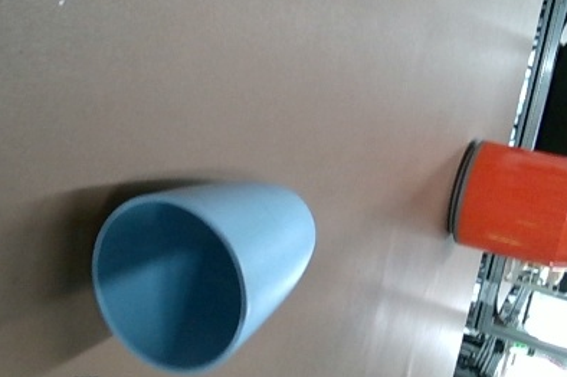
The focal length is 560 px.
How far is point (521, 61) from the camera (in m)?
1.154
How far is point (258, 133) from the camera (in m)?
0.334
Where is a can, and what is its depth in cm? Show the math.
Location: (524, 205)
Endpoints: (513, 256), (536, 152)
Size in the image = sqrt((536 - 513)^2 + (256 - 152)^2) = 107 px
Actual size: about 16.6 cm
Distance from the camera = focal length * actual size / size in the image = 560 * 16.6 / 107 = 86.9 cm
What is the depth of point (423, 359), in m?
0.997
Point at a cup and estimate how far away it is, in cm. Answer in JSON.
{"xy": [203, 272], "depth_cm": 28.4}
